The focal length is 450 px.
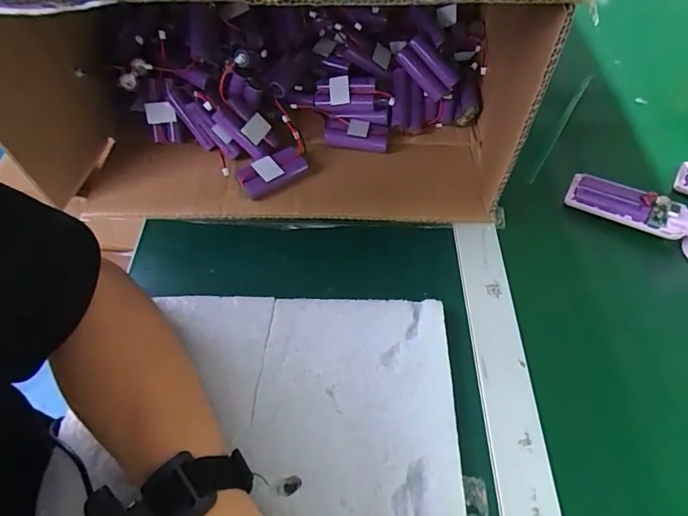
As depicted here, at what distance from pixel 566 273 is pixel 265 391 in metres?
0.36

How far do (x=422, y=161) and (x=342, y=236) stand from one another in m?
0.13

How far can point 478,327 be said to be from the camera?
370mm

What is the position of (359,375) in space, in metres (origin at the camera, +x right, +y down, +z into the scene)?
(0.012, 0.089, 0.341)

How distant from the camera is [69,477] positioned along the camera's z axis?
305 mm

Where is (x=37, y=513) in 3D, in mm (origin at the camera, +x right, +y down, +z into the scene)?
(-199, 165, 299)

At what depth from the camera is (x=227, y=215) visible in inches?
16.88

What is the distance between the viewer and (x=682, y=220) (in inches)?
15.92

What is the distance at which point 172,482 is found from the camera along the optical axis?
0.25 m

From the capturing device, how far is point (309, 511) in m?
0.30

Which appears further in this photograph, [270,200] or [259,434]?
[270,200]

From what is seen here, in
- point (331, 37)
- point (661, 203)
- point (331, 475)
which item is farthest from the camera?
point (331, 37)

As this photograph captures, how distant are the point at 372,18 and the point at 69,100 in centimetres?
32.2

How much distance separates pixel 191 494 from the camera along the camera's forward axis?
24.8cm

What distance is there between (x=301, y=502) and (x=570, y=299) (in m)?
0.38

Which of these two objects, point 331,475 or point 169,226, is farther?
point 169,226

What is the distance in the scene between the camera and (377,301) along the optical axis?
0.37 meters

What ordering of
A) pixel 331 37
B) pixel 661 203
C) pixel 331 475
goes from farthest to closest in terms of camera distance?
pixel 331 37
pixel 661 203
pixel 331 475

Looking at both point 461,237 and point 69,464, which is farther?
point 461,237

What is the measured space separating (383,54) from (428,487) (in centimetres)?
42.3

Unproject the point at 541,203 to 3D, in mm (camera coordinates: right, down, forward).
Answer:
(207, -58, 463)

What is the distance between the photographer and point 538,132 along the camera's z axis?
50.0 cm

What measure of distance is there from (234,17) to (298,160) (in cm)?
16.3
